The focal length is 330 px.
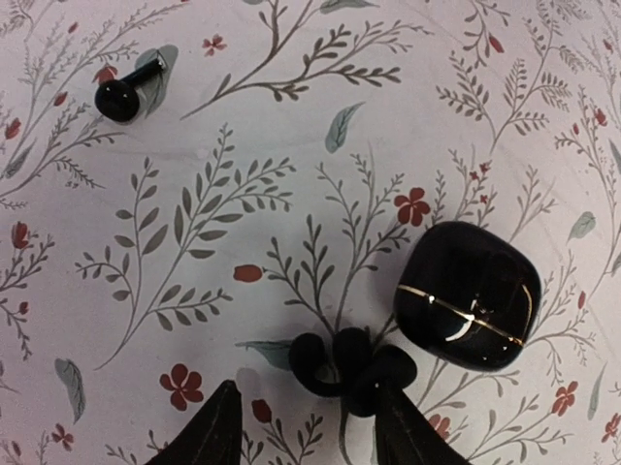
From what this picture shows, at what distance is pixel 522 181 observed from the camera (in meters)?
0.120

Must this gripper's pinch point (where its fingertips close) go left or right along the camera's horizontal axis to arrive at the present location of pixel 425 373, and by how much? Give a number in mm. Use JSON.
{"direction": "right", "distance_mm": 43}

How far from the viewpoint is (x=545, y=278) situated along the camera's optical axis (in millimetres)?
116

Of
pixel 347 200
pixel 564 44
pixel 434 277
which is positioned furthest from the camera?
pixel 564 44

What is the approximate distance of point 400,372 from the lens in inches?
3.76

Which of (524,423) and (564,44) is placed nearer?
(524,423)

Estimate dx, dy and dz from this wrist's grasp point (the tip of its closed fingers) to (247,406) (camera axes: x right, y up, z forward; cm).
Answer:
(-2.1, -1.0, 0.9)

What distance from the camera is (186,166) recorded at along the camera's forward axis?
0.366ft

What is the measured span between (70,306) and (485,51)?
0.212 metres

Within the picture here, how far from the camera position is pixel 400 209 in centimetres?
11.5

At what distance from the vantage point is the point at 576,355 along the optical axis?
113 mm

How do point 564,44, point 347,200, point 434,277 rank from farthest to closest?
1. point 564,44
2. point 347,200
3. point 434,277

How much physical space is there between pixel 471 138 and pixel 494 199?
0.087 feet

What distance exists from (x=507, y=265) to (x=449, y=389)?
0.172 ft

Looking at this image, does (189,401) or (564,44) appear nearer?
(189,401)

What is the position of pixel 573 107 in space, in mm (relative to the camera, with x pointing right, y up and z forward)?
(143, 65, 129)

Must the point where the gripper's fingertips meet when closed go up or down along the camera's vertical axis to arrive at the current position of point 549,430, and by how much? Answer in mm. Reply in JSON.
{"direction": "down", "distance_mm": 45}

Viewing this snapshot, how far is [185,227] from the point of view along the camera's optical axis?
10.9cm

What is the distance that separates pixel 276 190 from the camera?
0.369 ft

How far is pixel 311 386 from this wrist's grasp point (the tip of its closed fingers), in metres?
0.006

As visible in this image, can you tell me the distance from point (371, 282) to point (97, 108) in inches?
5.05

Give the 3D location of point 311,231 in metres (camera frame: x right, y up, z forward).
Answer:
(0.001, -0.001, 0.112)

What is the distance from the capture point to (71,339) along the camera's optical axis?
0.329 ft

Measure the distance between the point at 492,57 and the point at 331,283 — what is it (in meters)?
0.131

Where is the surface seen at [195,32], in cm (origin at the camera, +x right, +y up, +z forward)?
(-4.8, 8.3, 11.9)

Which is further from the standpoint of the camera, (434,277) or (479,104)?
(479,104)
